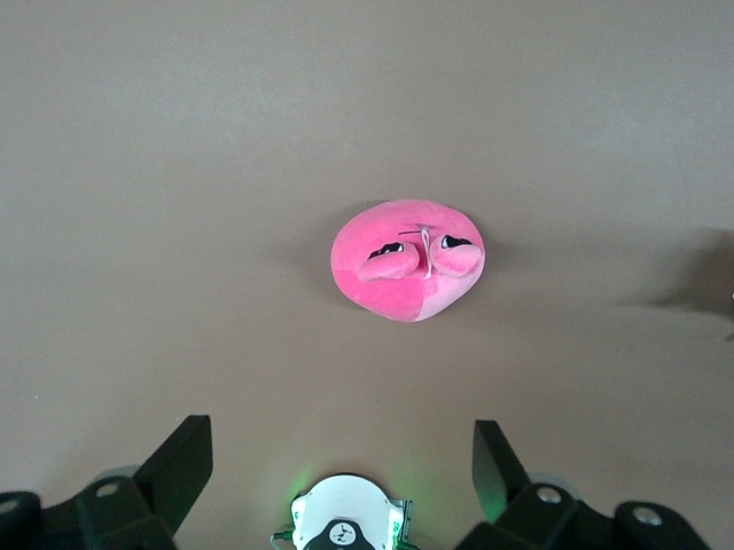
[request] Give the pixel coordinates of a pink toy.
[reply] [410, 261]
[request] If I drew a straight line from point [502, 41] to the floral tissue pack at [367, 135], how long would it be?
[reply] not in view
